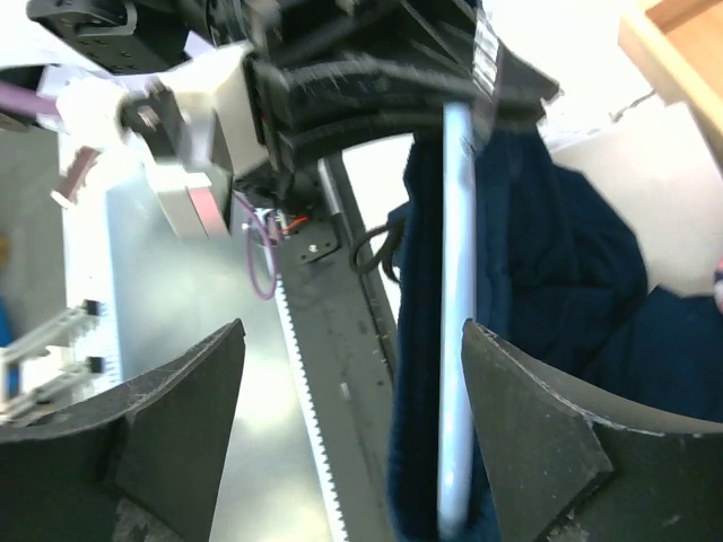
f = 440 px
the camera and the shorts at pixel (542, 283) more than 30 cm apart?

yes

the camera and the point at (139, 147) more than 8.7 cm apart?

yes

the camera and the point at (226, 151) more than 40 cm apart?

no

the camera and the point at (615, 499) more than 4 cm apart?

yes

